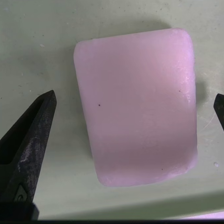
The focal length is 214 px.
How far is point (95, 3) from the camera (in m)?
0.120
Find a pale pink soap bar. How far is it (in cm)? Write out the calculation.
Position in the image: (138, 108)
Edges: (130, 33), (151, 183)
Span in pixels = sqrt((151 - 130)^2 + (183 - 33)^2) = 151 px
True span: about 8.2 cm
Distance = focal length * true span / span in pixels = 214 * 8.2 / 151 = 11.6 cm
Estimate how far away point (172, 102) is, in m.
0.109
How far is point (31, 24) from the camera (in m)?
0.122
